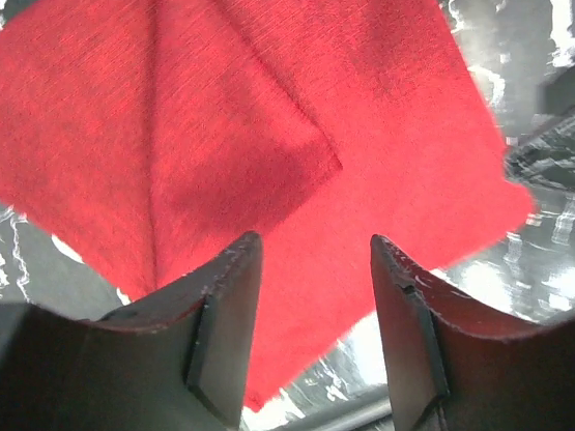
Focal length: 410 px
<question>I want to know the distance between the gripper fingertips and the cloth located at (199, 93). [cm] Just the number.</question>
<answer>11</answer>
